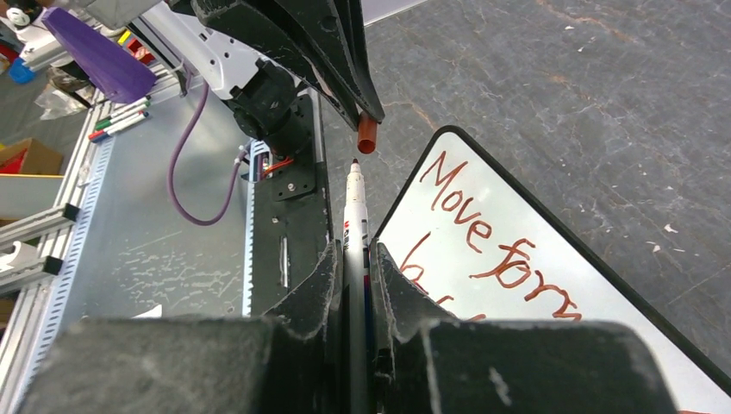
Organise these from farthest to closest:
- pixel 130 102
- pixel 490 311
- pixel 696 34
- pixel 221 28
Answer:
1. pixel 130 102
2. pixel 696 34
3. pixel 490 311
4. pixel 221 28

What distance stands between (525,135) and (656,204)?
0.156 metres

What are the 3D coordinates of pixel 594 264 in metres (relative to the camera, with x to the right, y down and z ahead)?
(0.139, 0.034, 0.224)

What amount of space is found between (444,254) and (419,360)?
11.59 inches

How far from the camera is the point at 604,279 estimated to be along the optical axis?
0.721 ft

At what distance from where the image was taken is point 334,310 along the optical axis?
0.081 m

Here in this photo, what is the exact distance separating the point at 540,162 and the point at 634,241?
12.7 centimetres

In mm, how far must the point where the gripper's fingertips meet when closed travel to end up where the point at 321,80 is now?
105

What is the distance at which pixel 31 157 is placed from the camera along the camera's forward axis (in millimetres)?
2267

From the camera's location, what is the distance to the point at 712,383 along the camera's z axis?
0.184 meters

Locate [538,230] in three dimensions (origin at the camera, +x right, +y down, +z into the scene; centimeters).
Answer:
(11.8, 1.5, 25.2)

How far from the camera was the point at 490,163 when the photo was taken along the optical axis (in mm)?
280

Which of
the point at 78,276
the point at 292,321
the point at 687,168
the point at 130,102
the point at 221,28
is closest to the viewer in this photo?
the point at 292,321

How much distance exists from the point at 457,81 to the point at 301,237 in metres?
0.317

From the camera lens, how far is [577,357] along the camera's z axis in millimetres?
31

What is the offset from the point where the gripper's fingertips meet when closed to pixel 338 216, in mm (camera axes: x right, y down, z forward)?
(-32, -6, 355)

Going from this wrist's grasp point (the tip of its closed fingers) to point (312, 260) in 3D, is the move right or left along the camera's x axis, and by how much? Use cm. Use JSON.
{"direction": "left", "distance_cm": 6.5}

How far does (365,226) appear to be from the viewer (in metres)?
0.151

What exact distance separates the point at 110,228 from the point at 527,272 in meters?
0.684

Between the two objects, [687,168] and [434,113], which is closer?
[687,168]

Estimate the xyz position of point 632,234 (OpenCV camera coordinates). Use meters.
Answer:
(0.270, 0.026, 0.371)

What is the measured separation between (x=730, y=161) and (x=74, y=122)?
132.45 inches

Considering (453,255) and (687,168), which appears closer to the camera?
(453,255)

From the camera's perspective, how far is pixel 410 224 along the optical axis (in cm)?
35.0

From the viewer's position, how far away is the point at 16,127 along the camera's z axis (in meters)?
2.923

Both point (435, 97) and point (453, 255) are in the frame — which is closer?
point (453, 255)

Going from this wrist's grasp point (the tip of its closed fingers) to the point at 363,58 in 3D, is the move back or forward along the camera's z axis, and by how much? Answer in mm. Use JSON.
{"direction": "forward", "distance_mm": 78}
